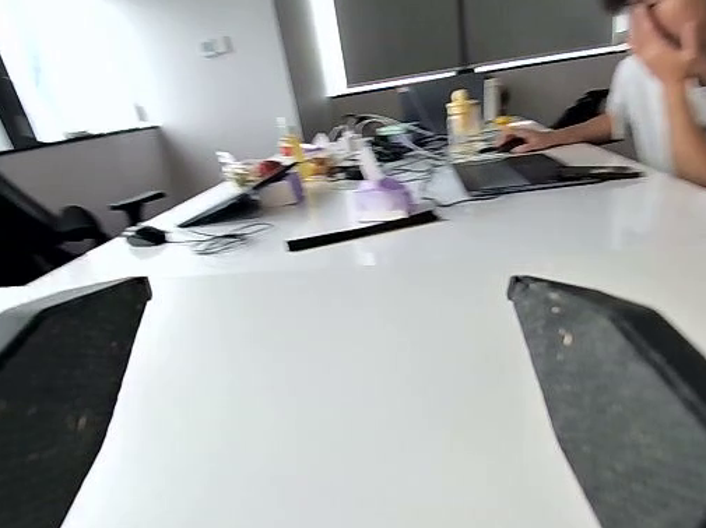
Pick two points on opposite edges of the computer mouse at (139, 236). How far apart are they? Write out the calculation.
Actual size: about 7.6 cm
Edge pixels: (125, 236), (165, 236)
Apparent size = 165 - 125 = 40 px
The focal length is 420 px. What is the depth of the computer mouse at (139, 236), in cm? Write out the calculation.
Depth = focal length * actual size / apparent size = 420 * 7.6 / 40 = 79.8 cm
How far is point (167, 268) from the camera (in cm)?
70.8
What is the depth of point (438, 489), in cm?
26.0
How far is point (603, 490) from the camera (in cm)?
6.3
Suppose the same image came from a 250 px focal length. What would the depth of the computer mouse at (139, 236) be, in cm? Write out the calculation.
Depth = focal length * actual size / apparent size = 250 * 7.6 / 40 = 47.5 cm
